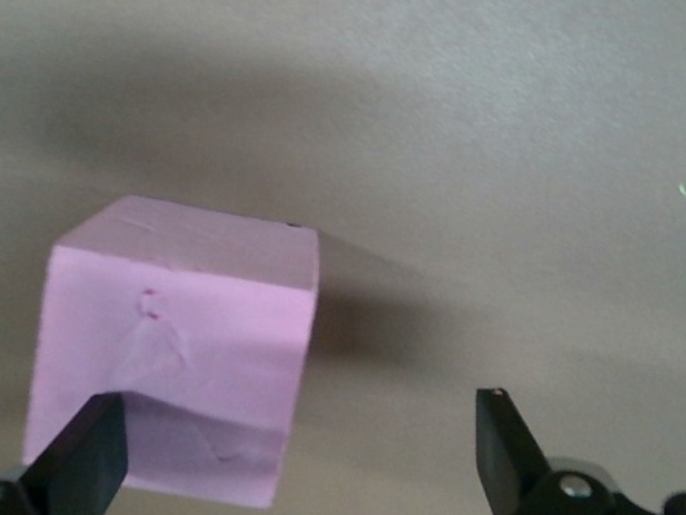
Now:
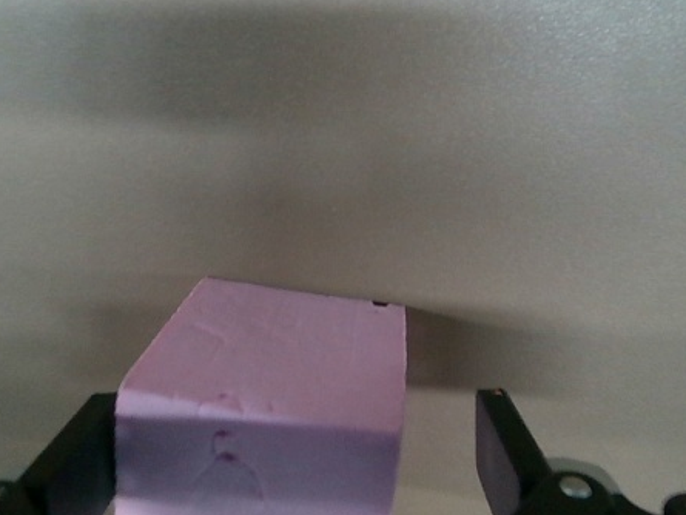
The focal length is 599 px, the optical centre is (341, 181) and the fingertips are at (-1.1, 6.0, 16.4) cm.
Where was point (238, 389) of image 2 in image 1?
[167, 257]
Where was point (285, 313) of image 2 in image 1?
[208, 222]
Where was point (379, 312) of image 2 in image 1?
[294, 230]
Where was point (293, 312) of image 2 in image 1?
[215, 222]
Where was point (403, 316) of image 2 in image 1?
[315, 235]
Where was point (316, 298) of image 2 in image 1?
[236, 217]
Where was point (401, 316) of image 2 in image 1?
[313, 234]
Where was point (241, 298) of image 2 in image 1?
[165, 209]
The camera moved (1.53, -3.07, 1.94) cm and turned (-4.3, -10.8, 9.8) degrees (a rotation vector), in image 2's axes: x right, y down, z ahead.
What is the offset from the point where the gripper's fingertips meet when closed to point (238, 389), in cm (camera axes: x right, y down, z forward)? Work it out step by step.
Same point in image 1: (167, 257)
Lens distortion: small
Corrected for the turn = (167, 257) rotated by (4.3, 10.8, -9.8) degrees = (296, 228)
Shift in y = 228 - 389 = -161 px
Pixels from centre = 228 - 181 = 47 px
Depth = (focal length × move down - pixels from centre × move ahead) / shift = (599 × (-3.07) - 47 × 1.94) / (-161) = (-1838.93 - 91.18) / (-161) = -1930.11 / (-161) = 12.0 cm
Right of the camera = (x - centre x) × depth / focal length = (238 - 341) × 12.0 / 599 = -2.1 cm
Down from the camera = (y - centre y) × depth / focal length = (389 - 181) × 12.0 / 599 = 4.2 cm
Offset = (right, down, depth) - fingertips = (-2.1, 4.2, 12.0) - (-1.1, 6.0, 16.4) = (-1.0, -1.8, -4.4) cm
Would the fingertips close on that exact spot? no
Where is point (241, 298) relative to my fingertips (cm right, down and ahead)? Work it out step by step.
Same point in image 1: (165, 209)
Lens distortion: small
Corrected for the turn = (165, 209) rotated by (4.3, 10.8, -9.8) degrees = (286, 183)
Shift in y = 183 - 298 = -115 px
Pixels from centre = 183 - 181 = 2 px
Depth = (focal length × move down - pixels from centre × move ahead) / shift = (599 × (-3.07) - 2 × 1.94) / (-115) = (-1838.93 - 3.88) / (-115) = -1842.81 / (-115) = 16.0 cm
Right of the camera = (x - centre x) × depth / focal length = (241 - 341) × 16.0 / 599 = -2.7 cm
Down from the camera = (y - centre y) × depth / focal length = (298 - 181) × 16.0 / 599 = 3.1 cm
Offset = (right, down, depth) - fingertips = (-2.7, 3.1, 16.0) - (-1.1, 6.0, 16.4) = (-1.6, -2.9, -0.4) cm
Would the fingertips close on that exact spot? no
